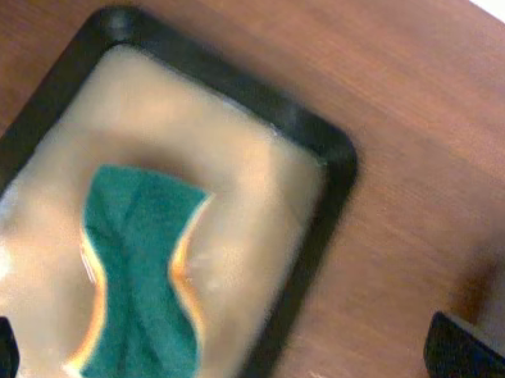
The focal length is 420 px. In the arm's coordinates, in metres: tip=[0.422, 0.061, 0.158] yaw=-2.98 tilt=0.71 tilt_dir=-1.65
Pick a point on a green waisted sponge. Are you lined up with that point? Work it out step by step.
Green waisted sponge: pixel (139, 349)
Where the gripper would land if it went straight down: (168, 309)
Gap right in the picture ≈ -0.014 m
Gap up in the picture ≈ -0.020 m
Picture right, in the arm's axes = (cos(yaw), sin(yaw)) = (cos(-2.98), sin(-2.98)) = (-0.987, -0.161)
Picture up, in the arm's axes = (-sin(yaw), cos(yaw)) = (0.161, -0.987)
Move = gap right × picture right + gap up × picture up = -0.014 × (-0.987, -0.161) + (-0.020) × (0.161, -0.987) = (0.011, 0.022) m
New position = tip + move = (0.422, 0.061) + (0.011, 0.022) = (0.433, 0.083) m
Distance to move = √(0.011² + 0.022²) = 0.025 m
Lined up (within 0.02 m)? 0.025 ≥ 0.02, so no
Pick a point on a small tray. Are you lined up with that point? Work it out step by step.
Small tray: pixel (118, 24)
Where the gripper would land if it went straight down: (168, 309)
Gap right in the picture ≈ -0.038 m
Gap up in the picture ≈ 0.174 m
Picture right, in the arm's axes = (cos(yaw), sin(yaw)) = (cos(-2.98), sin(-2.98)) = (-0.987, -0.161)
Picture up, in the arm's axes = (-sin(yaw), cos(yaw)) = (0.161, -0.987)
Move = gap right × picture right + gap up × picture up = -0.038 × (-0.987, -0.161) + 0.174 × (0.161, -0.987) = (0.066, -0.166) m
New position = tip + move = (0.422, 0.061) + (0.066, -0.166) = (0.488, -0.105) m
Distance to move = √(0.066² + (-0.166)²) = 0.179 m
Lined up (within 0.02 m)? 0.179 ≥ 0.02, so no
